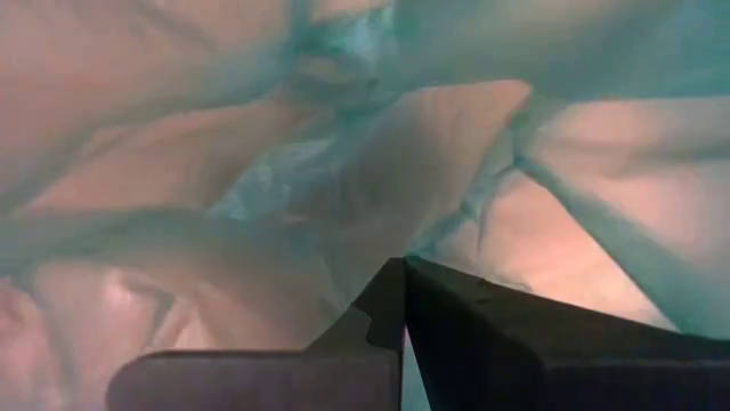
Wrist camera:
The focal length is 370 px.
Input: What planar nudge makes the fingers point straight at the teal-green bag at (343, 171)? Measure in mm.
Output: About 24 mm left and 1 mm up.
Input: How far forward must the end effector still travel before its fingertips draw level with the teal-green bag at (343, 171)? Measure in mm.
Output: I'd say 107 mm.
